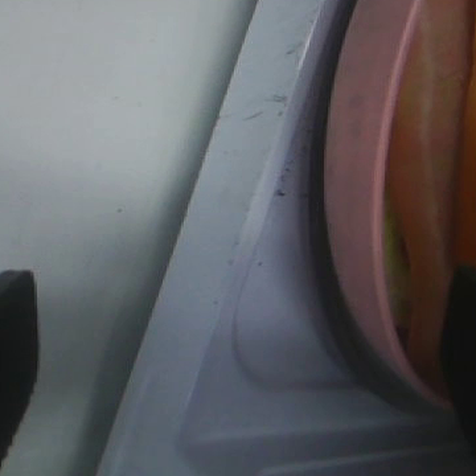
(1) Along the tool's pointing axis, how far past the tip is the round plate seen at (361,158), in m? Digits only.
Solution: 0.058
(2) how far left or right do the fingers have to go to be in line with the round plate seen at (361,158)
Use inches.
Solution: right 1.3
